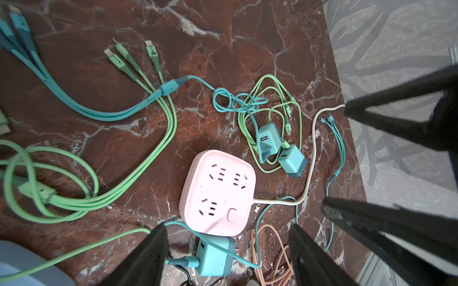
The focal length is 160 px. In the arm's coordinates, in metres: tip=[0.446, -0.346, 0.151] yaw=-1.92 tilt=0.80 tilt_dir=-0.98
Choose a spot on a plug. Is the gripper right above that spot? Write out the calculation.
Plug: pixel (291, 159)
Spot straight below the gripper: (172, 199)
Offset right in the image ≈ 0.200 m
Offset up in the image ≈ 0.050 m
Image right, in the arm's axes = (cos(yaw), sin(yaw)) = (cos(-1.92), sin(-1.92)) = (-0.342, -0.940)
Image up, in the arm's axes = (-sin(yaw), cos(yaw)) = (0.940, -0.342)
Move = offset right × image right + offset up × image up = 0.200 × (-0.342, -0.940) + 0.050 × (0.940, -0.342) = (-0.021, -0.205) m
Target = tip + move = (0.446, -0.346) + (-0.021, -0.205) = (0.425, -0.551) m
Length of the move = √((-0.021)² + (-0.205)²) = 0.206 m
Lined up (within 0.02 m)? 0.206 ≥ 0.02, so no
